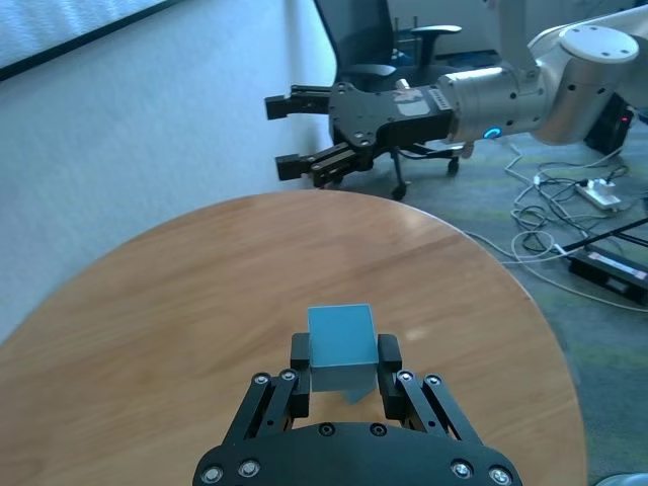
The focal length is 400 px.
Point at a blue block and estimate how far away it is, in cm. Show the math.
Pixel: (342, 334)
Opposite edges: (341, 306), (345, 390)
Span in the image = √((345 - 341)² + (390 - 306)²) = 84 px
Real span ≈ 3.8 cm
Depth = focal length · real span / span in the image = 400 · 3.8 / 84 = 18.1 cm
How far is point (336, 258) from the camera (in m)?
0.488
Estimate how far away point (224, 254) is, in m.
0.525
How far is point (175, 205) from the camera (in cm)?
79.7
